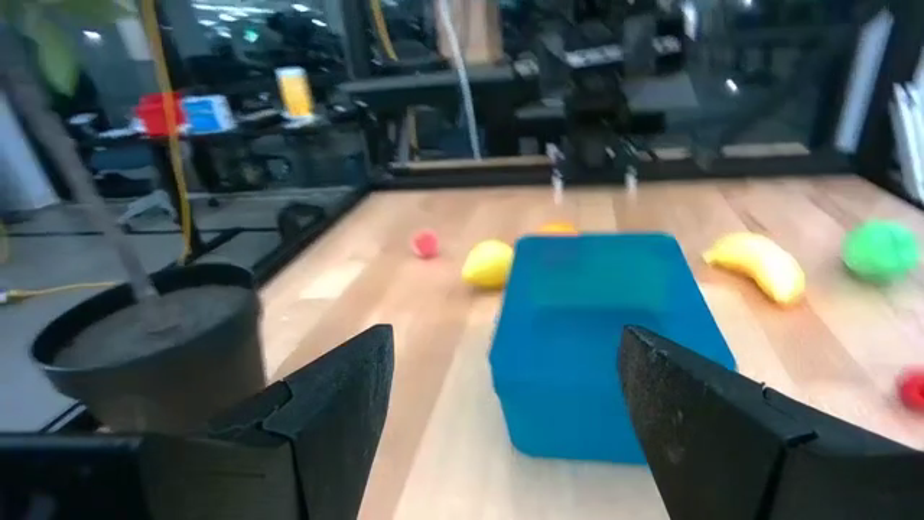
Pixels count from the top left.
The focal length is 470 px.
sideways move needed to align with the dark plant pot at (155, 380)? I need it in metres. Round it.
0.17 meters left
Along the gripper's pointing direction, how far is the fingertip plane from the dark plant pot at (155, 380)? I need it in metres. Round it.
0.11 meters
